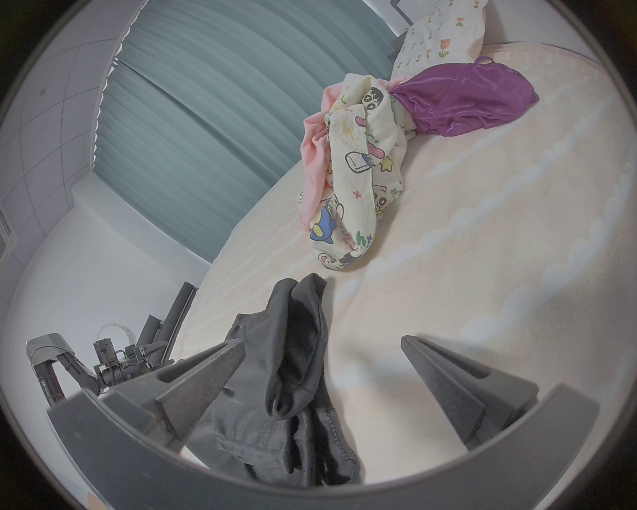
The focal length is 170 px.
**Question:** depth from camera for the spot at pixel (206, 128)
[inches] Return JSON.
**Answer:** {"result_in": 45.6}

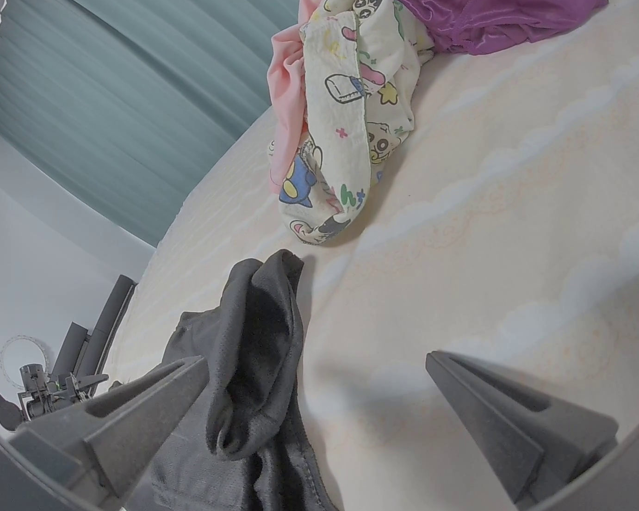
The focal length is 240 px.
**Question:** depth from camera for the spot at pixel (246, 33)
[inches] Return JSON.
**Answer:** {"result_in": 38.7}

